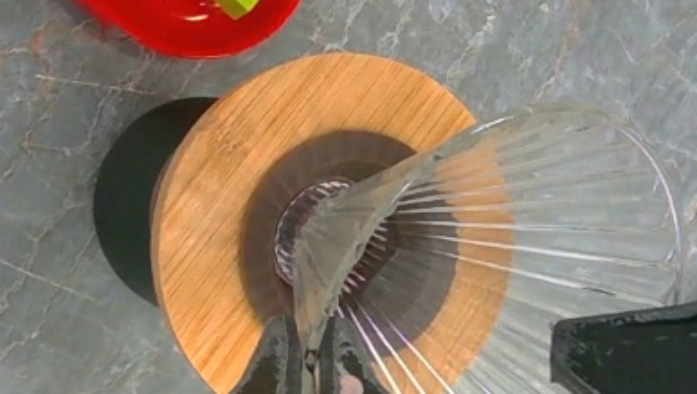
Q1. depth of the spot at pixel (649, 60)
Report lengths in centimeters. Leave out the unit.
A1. 43.0

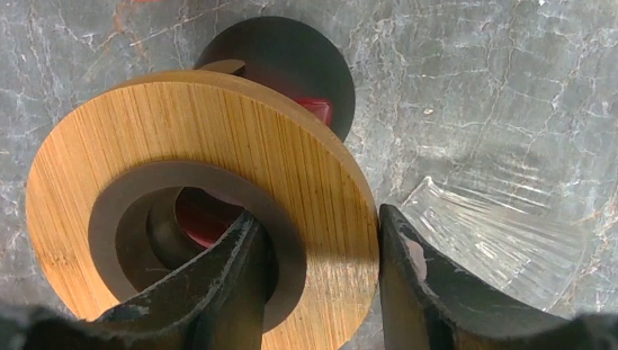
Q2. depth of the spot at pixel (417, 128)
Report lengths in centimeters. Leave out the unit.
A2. 27.5

